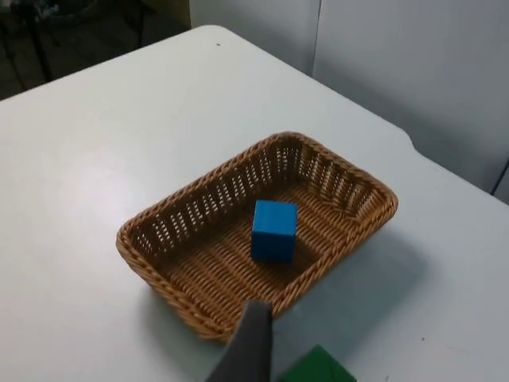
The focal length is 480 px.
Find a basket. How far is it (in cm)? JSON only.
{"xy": [128, 239], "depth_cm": 52.0}
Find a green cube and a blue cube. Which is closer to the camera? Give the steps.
Green cube: at (318, 368), depth ≈ 44.4 cm
Blue cube: at (274, 231), depth ≈ 54.0 cm
Depths: 44.4 < 54.0
Answer: green cube
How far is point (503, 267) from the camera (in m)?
0.602
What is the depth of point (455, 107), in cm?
74.9
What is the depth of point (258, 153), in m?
0.637
